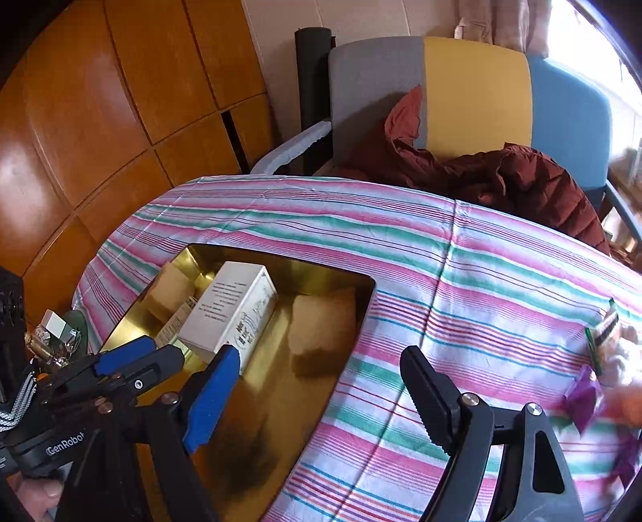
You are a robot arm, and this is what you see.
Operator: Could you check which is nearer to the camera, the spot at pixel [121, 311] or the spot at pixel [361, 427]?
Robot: The spot at pixel [361, 427]
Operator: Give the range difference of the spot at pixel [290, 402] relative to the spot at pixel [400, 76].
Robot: About -40.2 centimetres
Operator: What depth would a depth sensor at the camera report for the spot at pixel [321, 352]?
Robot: About 18.5 centimetres
